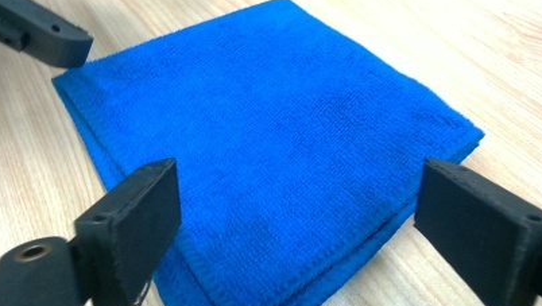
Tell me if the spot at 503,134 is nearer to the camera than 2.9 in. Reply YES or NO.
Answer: NO
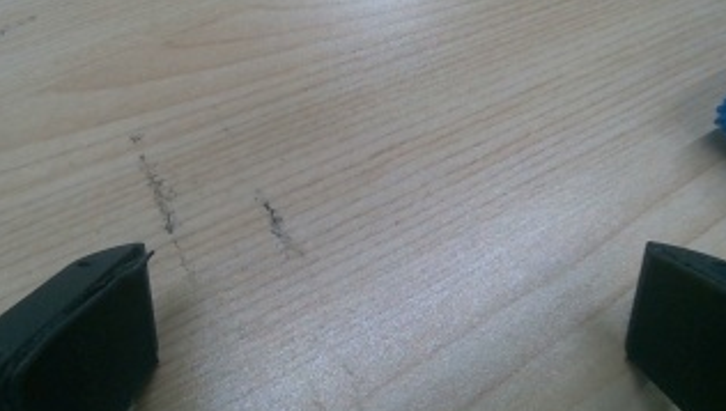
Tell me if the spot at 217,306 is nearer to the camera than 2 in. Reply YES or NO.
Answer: NO
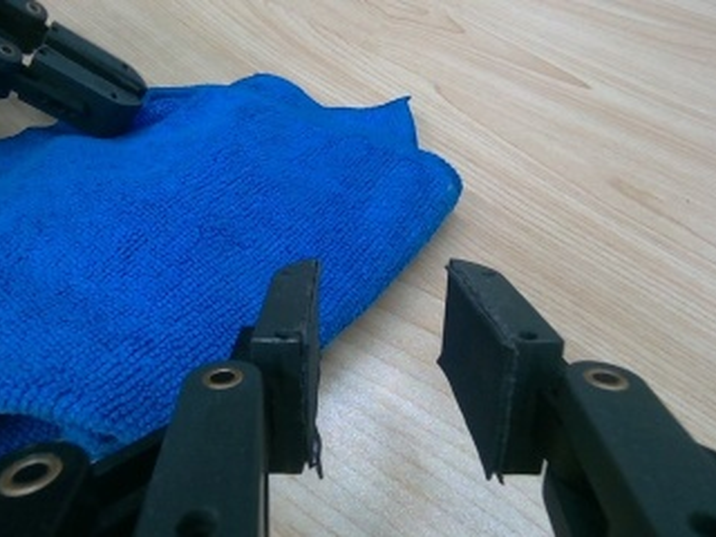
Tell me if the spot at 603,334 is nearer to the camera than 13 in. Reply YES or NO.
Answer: YES
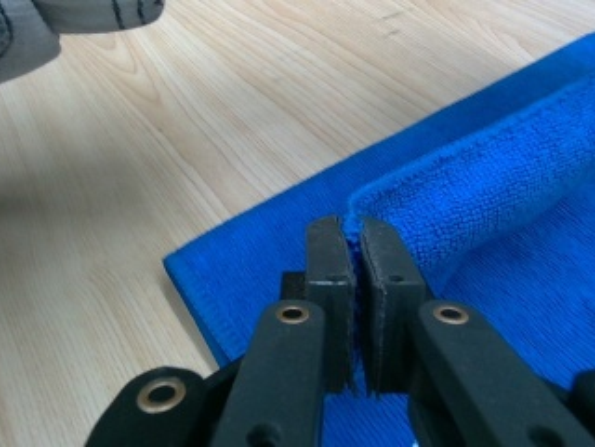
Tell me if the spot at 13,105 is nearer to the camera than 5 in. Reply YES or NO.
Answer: NO
